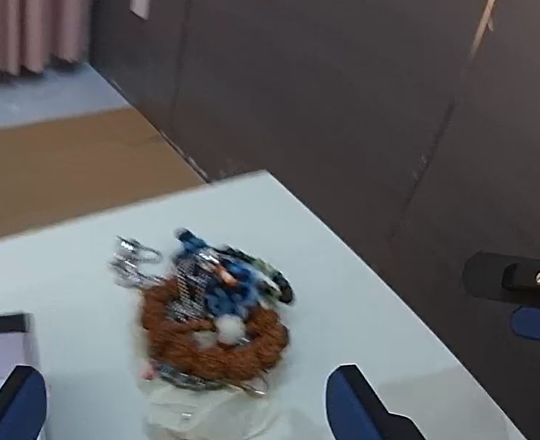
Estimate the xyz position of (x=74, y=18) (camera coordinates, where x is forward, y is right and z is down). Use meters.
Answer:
(1.402, -0.673, -0.747)

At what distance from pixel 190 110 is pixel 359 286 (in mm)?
928

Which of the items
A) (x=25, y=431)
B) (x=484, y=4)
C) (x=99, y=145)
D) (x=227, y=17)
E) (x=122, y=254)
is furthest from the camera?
(x=99, y=145)

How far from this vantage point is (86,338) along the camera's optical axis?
0.829 feet

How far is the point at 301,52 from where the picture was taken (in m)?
0.830

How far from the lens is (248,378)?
9.70 inches

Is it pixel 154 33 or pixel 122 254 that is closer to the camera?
pixel 122 254

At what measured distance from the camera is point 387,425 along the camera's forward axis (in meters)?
0.087

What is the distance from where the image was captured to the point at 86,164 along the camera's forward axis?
111.4 centimetres

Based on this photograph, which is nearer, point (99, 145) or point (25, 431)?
point (25, 431)

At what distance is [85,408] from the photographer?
0.715 ft

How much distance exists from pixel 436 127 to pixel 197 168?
708 millimetres

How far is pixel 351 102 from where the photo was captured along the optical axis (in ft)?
2.541

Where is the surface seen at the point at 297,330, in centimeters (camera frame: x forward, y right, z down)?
(30.5, 2.0, 7.6)

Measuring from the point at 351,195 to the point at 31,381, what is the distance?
76.6 cm

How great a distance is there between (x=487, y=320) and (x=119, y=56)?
135.9 centimetres

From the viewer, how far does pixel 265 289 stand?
0.321 m

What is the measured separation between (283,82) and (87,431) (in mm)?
795

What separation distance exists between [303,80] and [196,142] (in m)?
0.424

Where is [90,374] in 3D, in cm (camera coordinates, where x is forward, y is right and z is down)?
(23.5, -10.2, 9.0)

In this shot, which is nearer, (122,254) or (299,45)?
(122,254)

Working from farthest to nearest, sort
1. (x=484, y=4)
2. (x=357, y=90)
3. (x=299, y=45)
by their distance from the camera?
(x=299, y=45) > (x=357, y=90) > (x=484, y=4)

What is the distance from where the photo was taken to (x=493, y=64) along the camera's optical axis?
0.558 metres
